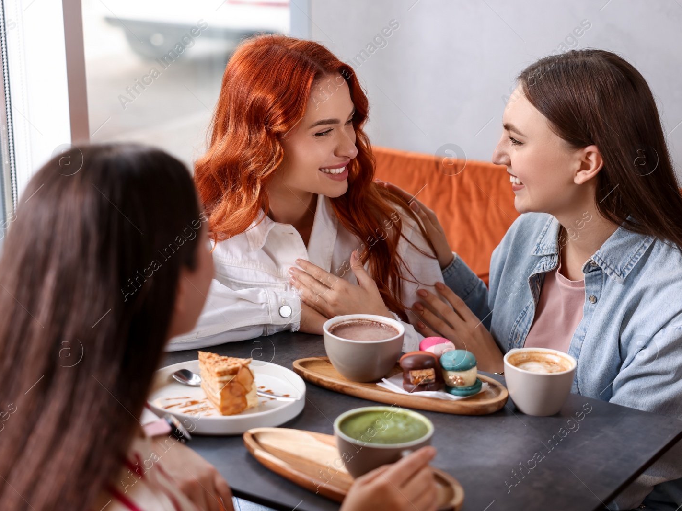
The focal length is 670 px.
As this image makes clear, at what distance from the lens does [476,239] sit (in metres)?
2.59

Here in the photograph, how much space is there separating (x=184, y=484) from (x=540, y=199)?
108 cm

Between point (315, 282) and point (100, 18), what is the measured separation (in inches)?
56.9

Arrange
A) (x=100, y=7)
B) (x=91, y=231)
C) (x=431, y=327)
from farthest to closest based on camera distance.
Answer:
1. (x=100, y=7)
2. (x=431, y=327)
3. (x=91, y=231)

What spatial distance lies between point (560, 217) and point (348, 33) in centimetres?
197

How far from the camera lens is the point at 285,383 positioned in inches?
49.0

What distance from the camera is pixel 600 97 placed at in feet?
4.89

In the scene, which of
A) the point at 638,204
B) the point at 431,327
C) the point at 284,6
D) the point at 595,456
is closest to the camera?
the point at 595,456

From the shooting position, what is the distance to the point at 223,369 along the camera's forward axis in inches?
43.9

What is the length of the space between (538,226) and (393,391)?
0.89m

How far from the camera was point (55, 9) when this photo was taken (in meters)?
1.97

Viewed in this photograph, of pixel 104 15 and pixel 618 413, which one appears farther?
pixel 104 15

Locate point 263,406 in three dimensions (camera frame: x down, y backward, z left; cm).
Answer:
(26, -115, 13)

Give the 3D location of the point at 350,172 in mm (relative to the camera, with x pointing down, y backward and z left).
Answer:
(-236, -1917, -26)

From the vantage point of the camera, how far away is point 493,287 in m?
2.00

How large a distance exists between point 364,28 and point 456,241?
1.24 metres

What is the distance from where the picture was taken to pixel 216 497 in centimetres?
96

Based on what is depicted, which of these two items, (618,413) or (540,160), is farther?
(540,160)

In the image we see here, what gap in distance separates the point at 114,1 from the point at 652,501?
91.4 inches

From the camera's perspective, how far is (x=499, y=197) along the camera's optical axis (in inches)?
101

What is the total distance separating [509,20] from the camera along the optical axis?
2.77m

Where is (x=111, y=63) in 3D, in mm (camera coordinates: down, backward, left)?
(-700, -2477, 838)

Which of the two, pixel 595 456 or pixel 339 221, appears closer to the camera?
pixel 595 456
